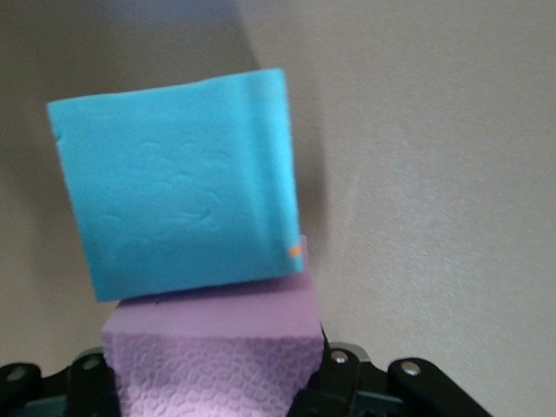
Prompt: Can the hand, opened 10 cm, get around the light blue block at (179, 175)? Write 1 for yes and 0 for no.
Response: 1

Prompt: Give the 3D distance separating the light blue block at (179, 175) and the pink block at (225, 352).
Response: 5 cm.

